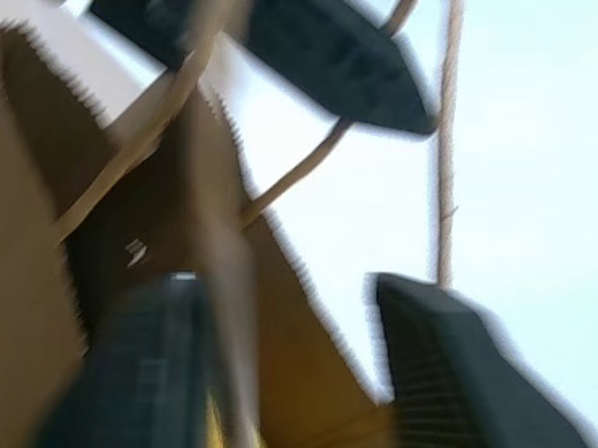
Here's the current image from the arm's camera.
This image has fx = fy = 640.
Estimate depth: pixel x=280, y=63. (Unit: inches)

6.6in.

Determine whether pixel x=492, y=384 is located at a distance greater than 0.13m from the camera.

No.

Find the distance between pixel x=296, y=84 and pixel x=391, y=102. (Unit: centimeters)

2.5cm.

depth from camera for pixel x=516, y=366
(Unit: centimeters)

7.3cm.

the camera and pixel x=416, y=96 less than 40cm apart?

Yes.

